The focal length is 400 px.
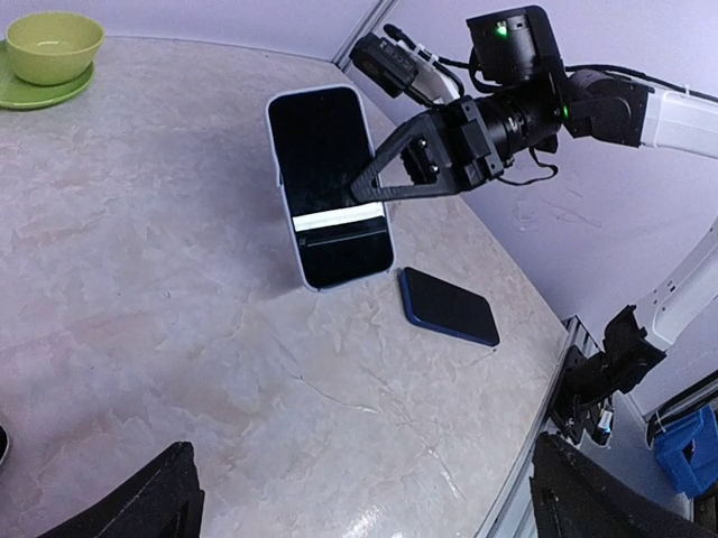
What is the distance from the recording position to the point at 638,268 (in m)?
0.588

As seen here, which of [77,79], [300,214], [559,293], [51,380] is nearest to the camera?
[51,380]

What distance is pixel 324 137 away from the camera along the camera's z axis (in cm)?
27.9

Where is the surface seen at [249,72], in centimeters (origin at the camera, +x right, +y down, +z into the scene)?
(-16.8, -29.9, 53.5)

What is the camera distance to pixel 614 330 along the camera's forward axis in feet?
1.487

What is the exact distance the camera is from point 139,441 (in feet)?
0.629

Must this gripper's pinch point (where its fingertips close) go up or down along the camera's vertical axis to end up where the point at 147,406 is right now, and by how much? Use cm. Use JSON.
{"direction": "down", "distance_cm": 3.2}

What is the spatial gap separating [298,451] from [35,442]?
0.170 m

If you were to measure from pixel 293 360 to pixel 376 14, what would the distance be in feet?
2.511

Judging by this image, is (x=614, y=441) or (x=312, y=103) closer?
(x=312, y=103)

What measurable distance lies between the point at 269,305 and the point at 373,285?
122 mm

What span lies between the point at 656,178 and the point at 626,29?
0.266 m

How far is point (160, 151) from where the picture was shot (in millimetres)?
337

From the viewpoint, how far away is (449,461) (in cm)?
31.2

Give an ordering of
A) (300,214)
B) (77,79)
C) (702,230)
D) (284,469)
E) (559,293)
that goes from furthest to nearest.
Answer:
1. (559,293)
2. (702,230)
3. (77,79)
4. (300,214)
5. (284,469)

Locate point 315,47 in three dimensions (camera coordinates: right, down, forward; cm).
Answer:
(-9.3, -46.2, 73.5)

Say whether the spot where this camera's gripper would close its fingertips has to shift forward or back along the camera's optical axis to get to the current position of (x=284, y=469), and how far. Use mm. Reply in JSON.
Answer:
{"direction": "forward", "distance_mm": 140}

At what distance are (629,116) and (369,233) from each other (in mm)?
241

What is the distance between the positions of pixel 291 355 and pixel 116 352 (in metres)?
0.129

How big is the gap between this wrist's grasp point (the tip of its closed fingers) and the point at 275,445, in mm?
171

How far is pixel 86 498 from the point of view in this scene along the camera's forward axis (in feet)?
0.502

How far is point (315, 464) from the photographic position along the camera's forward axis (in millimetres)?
248

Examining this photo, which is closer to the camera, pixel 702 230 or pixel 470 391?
pixel 470 391

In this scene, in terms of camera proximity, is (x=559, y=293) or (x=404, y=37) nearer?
(x=404, y=37)

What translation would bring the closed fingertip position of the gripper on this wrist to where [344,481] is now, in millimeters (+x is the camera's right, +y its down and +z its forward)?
(-12, 98, 157)

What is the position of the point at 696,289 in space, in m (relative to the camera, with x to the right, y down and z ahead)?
(0.405, 0.024, 0.358)

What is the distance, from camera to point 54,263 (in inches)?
8.54
